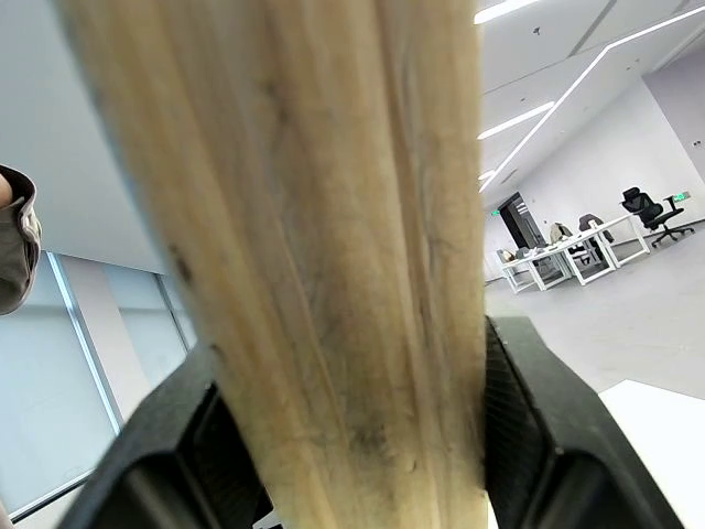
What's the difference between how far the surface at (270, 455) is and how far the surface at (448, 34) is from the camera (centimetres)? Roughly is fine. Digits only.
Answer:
2
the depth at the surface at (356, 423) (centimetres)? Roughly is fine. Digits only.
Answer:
6
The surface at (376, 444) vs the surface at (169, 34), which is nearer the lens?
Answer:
surface at (169, 34)
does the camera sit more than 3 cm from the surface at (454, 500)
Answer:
Yes.
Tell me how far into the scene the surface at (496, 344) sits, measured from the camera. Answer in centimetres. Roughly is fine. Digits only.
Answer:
6
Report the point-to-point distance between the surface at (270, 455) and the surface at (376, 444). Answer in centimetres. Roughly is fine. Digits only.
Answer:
2
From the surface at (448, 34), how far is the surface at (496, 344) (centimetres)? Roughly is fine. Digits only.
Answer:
5
